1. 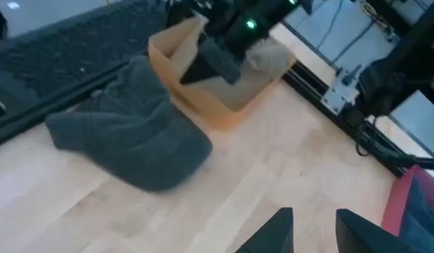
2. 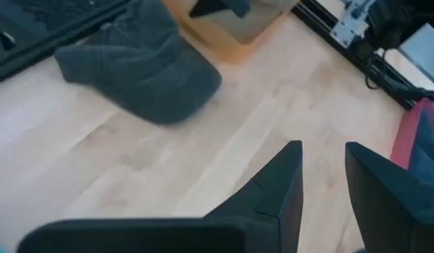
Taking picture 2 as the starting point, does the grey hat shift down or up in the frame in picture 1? Down.
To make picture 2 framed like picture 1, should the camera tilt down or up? Up.
